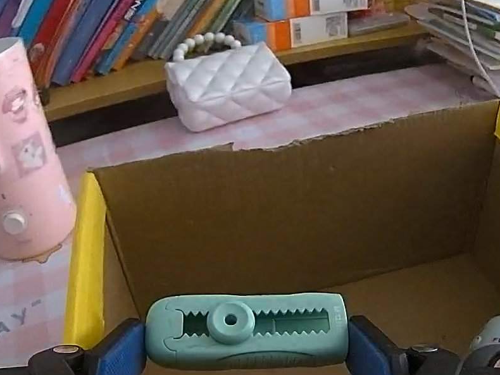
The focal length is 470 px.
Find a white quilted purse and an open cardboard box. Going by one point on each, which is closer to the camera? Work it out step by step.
White quilted purse: at (228, 86), depth ≈ 47.4 cm
Open cardboard box: at (291, 219), depth ≈ 26.0 cm
Depths: 26.0 < 47.4
Closer: open cardboard box
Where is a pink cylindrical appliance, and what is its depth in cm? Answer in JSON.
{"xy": [3, 150], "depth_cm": 29.8}
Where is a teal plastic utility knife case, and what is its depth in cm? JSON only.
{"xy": [247, 331], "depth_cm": 13.8}
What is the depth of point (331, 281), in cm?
29.7
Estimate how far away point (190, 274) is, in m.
0.269
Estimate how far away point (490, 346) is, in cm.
14.7
